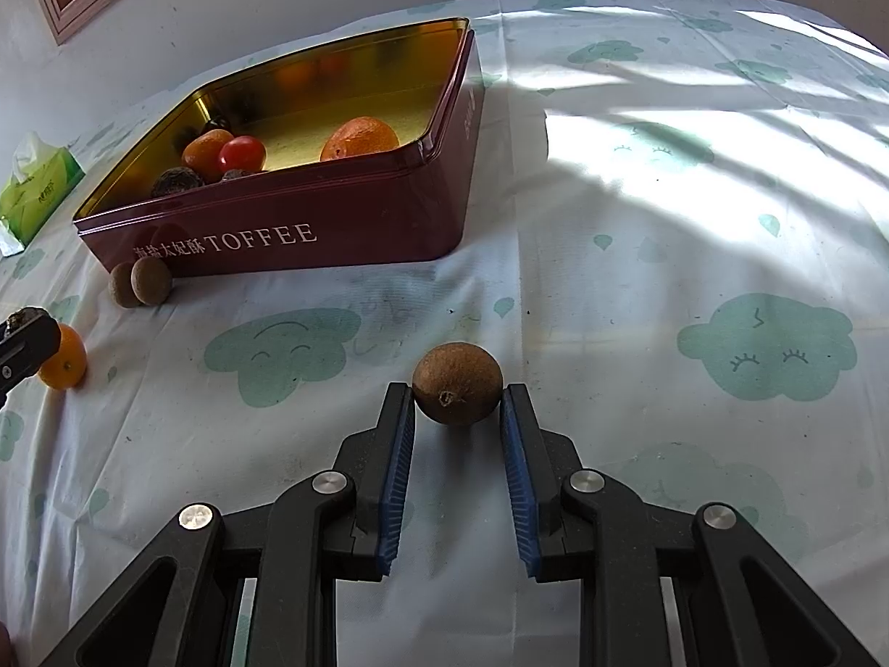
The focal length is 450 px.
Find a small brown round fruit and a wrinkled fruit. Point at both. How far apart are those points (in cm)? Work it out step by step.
Small brown round fruit: pixel (456, 381), depth ≈ 11.4 cm
Wrinkled fruit: pixel (364, 136), depth ≈ 19.5 cm
Difference in the image plane ≈ 10.2 cm
Depth difference = 19.5 - 11.4 = 8.1 cm
Straight-line distance = √(difference in the image plane² + depth difference²) = √(10.2² + 8.1²) = 13.0 cm
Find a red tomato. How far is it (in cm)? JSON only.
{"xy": [243, 152], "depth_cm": 24.5}
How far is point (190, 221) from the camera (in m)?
0.176
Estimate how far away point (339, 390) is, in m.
0.145
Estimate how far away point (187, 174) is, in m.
0.241
